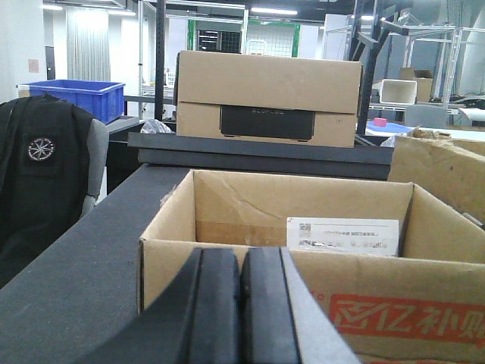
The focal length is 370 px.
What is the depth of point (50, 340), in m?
0.332
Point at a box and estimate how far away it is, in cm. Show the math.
Location: (238, 96)
Edge pixels: (176, 92), (357, 105)
Apparent span = sqrt((357 - 176)^2 + (105 - 92)^2) = 181 px
Physical span: about 46.8 cm
Depth = focal length * physical span / apparent span = 370 * 46.8 / 181 = 95.7 cm
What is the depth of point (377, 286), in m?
0.244
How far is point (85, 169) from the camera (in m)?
1.161
